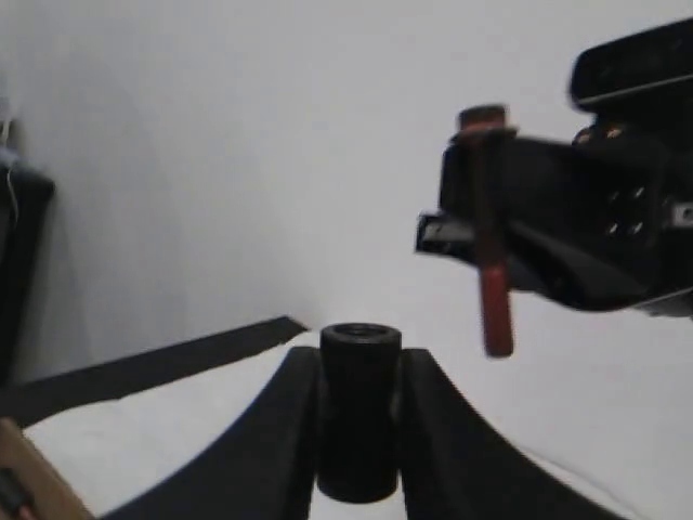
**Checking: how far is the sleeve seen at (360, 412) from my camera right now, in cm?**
Maybe 10.1 cm.

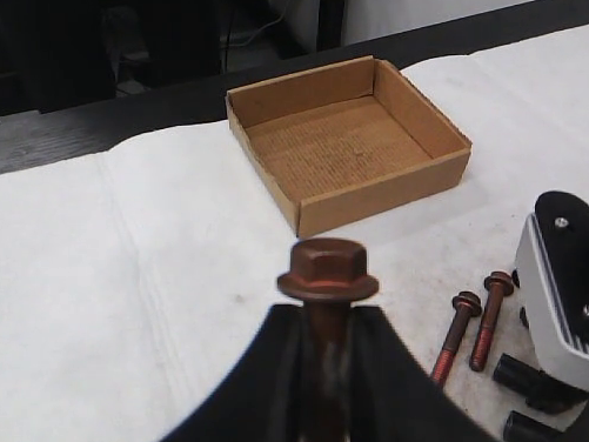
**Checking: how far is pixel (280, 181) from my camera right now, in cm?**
Maybe 48.0 cm.

